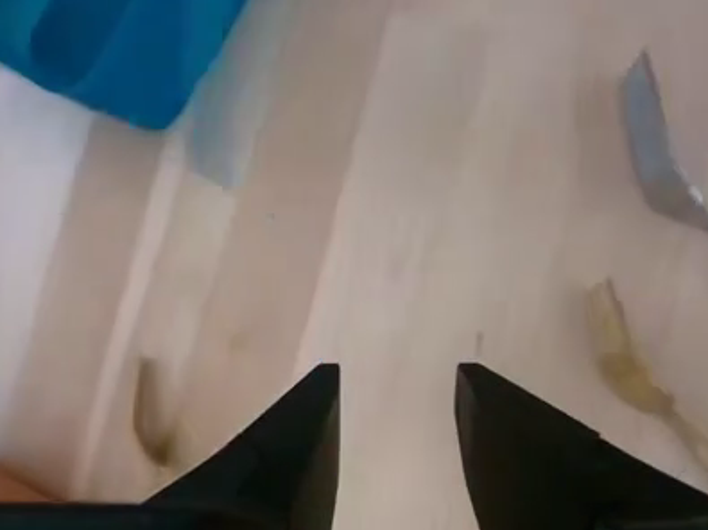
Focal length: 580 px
Need depth of the surface at x=380, y=199 from the camera.
Answer:
Approx. 25.6 cm.
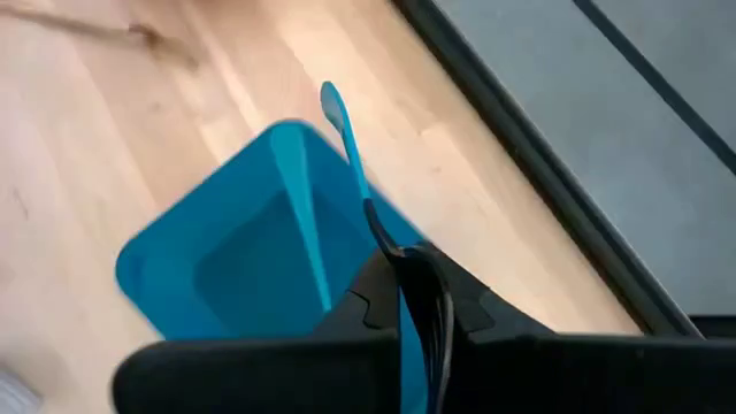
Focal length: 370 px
Need depth of the surface at x=383, y=155 from the camera.
Answer:
Approx. 28.3 cm.
